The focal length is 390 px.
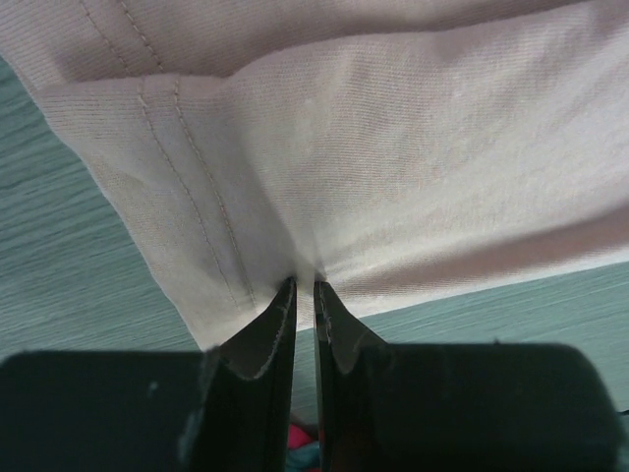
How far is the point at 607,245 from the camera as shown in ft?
0.48

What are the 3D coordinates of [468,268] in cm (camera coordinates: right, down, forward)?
(6.1, 1.2, 15.3)

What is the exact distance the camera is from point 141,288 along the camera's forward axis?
143 millimetres

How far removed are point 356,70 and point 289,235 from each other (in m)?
0.06

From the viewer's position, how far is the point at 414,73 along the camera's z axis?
0.300ft

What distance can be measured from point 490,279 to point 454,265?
0.02 m

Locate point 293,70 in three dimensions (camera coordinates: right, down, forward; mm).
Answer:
(-5, -38, 88)

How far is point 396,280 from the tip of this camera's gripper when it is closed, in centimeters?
3.7

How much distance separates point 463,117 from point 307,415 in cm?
23.2

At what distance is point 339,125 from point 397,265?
2.70 inches

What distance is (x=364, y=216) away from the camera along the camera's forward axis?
126mm

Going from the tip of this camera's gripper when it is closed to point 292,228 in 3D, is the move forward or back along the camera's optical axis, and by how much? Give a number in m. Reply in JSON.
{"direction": "back", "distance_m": 0.022}

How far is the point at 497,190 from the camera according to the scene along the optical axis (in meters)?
0.12

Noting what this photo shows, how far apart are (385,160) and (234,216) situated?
49 millimetres

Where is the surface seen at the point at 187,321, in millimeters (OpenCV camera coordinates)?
(-53, 34, 159)

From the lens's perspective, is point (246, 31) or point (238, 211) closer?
point (246, 31)

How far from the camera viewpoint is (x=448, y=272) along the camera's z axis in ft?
0.51

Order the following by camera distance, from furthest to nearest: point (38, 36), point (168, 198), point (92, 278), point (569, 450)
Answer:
point (92, 278) → point (168, 198) → point (38, 36) → point (569, 450)

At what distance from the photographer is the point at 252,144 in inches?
4.00

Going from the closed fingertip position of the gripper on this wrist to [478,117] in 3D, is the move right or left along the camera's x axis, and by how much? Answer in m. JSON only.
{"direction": "right", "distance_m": 0.047}

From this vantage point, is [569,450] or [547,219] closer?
[569,450]

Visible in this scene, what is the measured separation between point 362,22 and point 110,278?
4.57 inches

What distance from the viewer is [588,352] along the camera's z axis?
24.5 cm

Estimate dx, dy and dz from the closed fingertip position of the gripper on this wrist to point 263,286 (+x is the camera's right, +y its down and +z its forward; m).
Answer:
(-0.017, 0.001, 0.002)

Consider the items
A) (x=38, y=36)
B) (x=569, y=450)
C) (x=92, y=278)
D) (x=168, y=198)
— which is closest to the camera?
(x=569, y=450)

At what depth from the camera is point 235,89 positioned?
90mm

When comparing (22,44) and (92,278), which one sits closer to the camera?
(22,44)
